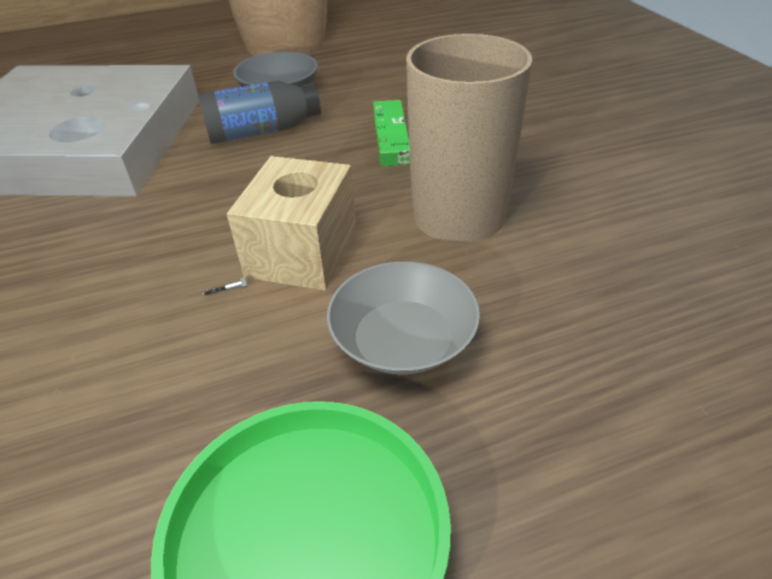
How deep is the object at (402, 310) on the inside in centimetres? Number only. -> 2.1
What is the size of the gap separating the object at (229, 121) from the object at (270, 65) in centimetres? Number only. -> 1.1
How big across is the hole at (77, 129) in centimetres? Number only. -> 4.6
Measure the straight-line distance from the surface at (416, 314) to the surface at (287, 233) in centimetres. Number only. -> 9.8
